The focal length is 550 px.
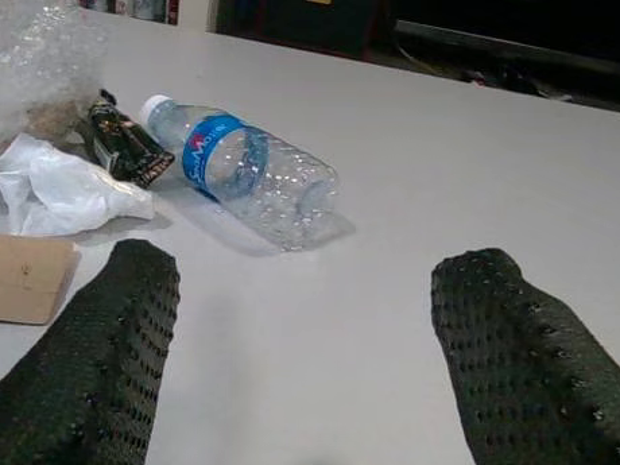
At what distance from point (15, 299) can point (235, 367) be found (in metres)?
0.10

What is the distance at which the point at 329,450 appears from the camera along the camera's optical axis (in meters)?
0.20

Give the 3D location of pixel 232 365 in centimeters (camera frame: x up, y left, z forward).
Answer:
(-5.6, 3.3, 22.8)

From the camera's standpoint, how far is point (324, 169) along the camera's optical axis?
303 mm

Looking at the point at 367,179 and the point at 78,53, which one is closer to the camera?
the point at 78,53

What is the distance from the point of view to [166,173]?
14.17 inches

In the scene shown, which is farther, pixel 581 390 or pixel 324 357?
pixel 324 357

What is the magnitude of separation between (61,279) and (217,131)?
0.13 meters

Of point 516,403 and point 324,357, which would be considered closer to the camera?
point 516,403

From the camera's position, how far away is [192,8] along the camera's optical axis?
1.09m

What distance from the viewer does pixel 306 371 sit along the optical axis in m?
0.23

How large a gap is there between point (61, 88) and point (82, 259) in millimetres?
89

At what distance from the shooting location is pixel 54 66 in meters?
0.26

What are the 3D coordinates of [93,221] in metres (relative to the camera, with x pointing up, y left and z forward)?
(0.005, 0.112, 0.275)

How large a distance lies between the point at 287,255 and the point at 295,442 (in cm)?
12.5

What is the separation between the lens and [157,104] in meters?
0.37

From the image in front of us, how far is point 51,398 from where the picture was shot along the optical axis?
2.29 inches

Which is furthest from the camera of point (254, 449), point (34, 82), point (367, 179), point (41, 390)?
point (367, 179)

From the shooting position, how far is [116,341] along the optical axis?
66 millimetres

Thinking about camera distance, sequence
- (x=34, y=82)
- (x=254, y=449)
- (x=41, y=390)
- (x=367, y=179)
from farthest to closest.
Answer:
(x=367, y=179)
(x=34, y=82)
(x=254, y=449)
(x=41, y=390)

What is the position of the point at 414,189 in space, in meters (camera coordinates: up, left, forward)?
(0.032, -0.076, 0.414)

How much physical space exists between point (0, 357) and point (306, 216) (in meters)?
0.17

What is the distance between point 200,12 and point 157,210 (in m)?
0.90
